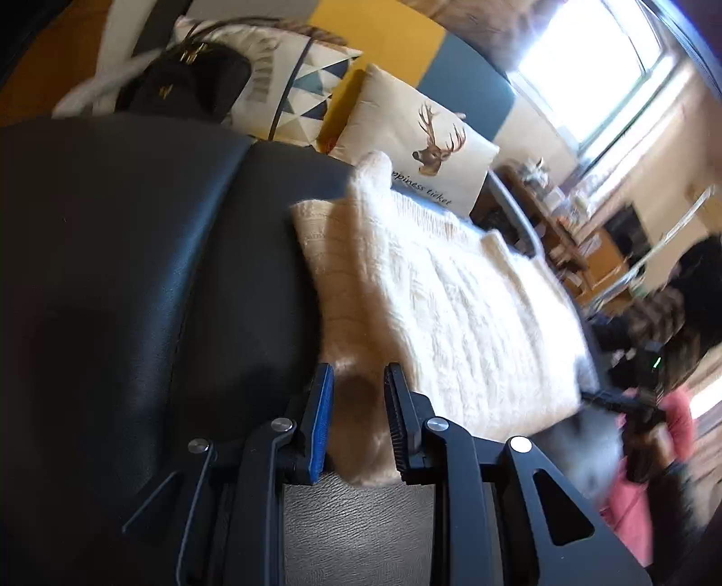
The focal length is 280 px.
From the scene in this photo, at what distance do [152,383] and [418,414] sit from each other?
12.7 centimetres

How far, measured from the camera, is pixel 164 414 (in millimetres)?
106

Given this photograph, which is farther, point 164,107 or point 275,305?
point 164,107

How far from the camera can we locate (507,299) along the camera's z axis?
8.86 inches

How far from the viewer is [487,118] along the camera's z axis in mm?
672

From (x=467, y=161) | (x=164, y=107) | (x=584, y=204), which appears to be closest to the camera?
(x=164, y=107)

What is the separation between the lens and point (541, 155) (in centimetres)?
102.0

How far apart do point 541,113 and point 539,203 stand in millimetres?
450

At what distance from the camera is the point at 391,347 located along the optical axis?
0.423 feet

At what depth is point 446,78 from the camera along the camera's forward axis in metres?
0.567

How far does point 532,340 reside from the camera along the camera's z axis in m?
0.209

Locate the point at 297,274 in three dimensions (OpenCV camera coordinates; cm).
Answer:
(-4.0, -1.8, 18.7)

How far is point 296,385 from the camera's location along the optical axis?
145mm

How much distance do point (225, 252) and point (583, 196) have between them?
161.6 centimetres

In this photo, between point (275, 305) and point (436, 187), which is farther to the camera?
point (436, 187)

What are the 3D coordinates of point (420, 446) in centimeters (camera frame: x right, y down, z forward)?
(1.9, 4.3, 7.4)

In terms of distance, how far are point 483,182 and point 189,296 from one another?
86.7 centimetres

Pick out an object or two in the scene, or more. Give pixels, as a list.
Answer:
- black handbag [190, 81]
- sweater [451, 307]
